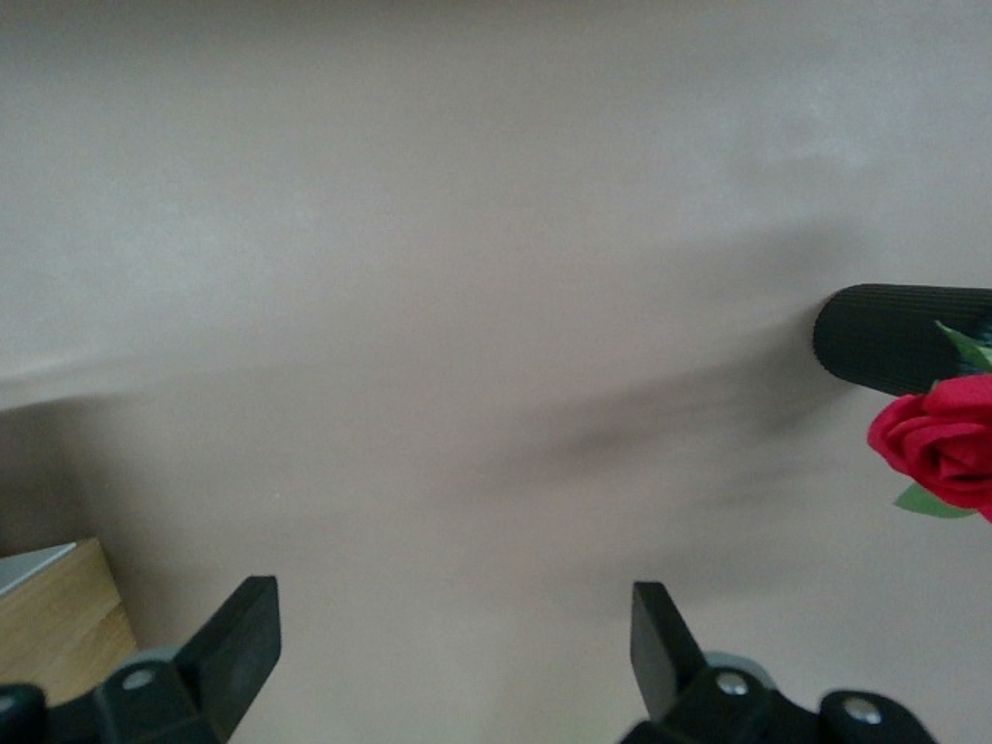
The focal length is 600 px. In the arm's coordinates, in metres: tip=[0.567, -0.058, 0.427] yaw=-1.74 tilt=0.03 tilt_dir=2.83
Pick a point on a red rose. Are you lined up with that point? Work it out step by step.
Red rose: at (938, 442)
Going straight down, the gripper lands at: (486, 372)
Offset right in the picture ≈ 0.199 m
Offset up in the picture ≈ 0.014 m (measured in the arm's xy plane; from this camera angle, the point appears below the landing spot)
Picture right, in the arm's axes = (cos(yaw), sin(yaw)) = (cos(-1.74), sin(-1.74)) = (-0.168, -0.986)
Picture up, in the arm's axes = (-sin(yaw), cos(yaw)) = (0.986, -0.168)
Move = offset right × picture right + offset up × picture up = 0.199 × (-0.168, -0.986) + 0.014 × (0.986, -0.168) = (-0.020, -0.199) m
New position = tip + move = (0.567, -0.058) + (-0.020, -0.199) = (0.547, -0.257) m
Distance to move = √((-0.020)² + (-0.199)²) = 0.200 m
Lined up (within 0.02 m)? 0.200 ≥ 0.02, so no
